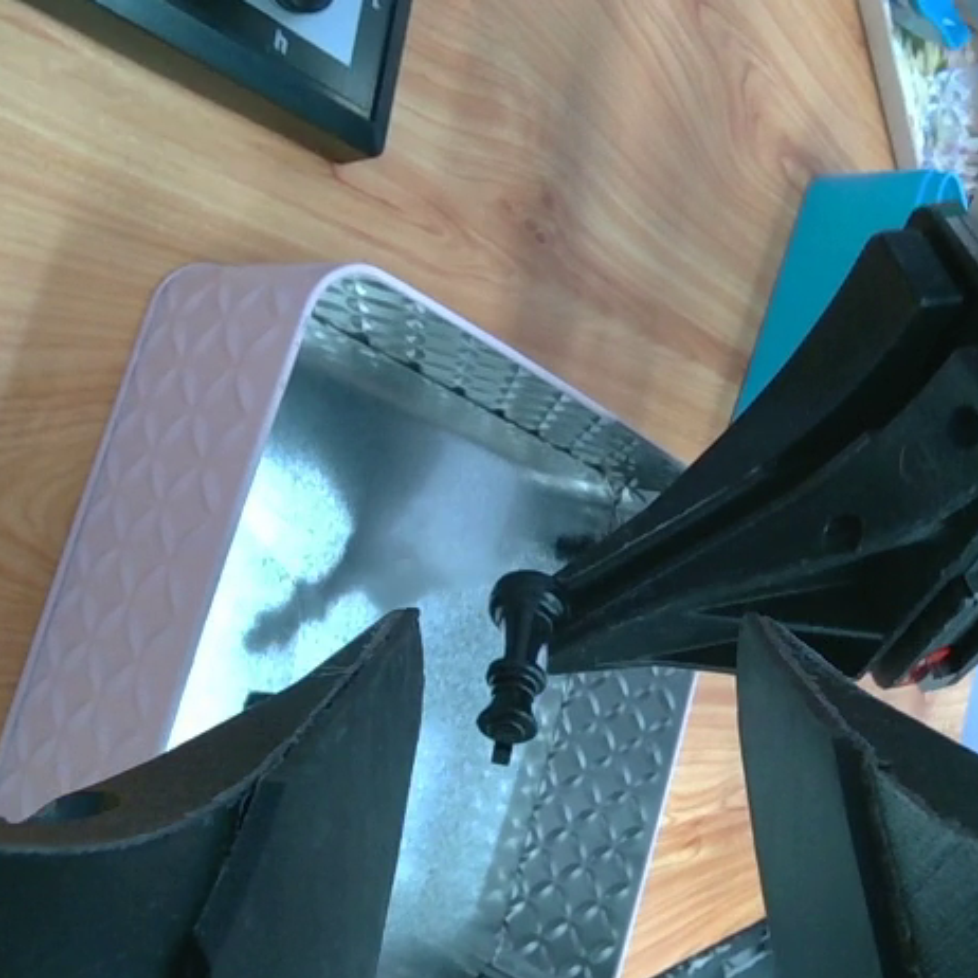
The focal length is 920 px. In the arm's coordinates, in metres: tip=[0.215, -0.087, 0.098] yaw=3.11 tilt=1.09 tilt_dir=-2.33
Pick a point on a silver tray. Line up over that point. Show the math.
Silver tray: pixel (354, 464)
Where the gripper would land: (253, 545)
Gap right in the picture ~ 0.029 m
Gap up in the picture ~ 0.017 m
Picture right, in the arm's axes = (cos(yaw), sin(yaw)) = (cos(3.11), sin(3.11)) = (-1.000, 0.032)
Picture up, in the arm's axes = (-sin(yaw), cos(yaw)) = (-0.032, -1.000)
Move = gap right * picture right + gap up * picture up = 0.029 * (-1.000, 0.032) + 0.017 * (-0.032, -1.000) = (-0.030, -0.016) m
New position = tip + move = (0.215, -0.087) + (-0.030, -0.016) = (0.185, -0.103) m
Distance to move = sqrt((-0.030)**2 + (-0.016)**2) = 0.034 m
Lined up before moving (within 0.02 m)? 0.034 >= 0.02, so no
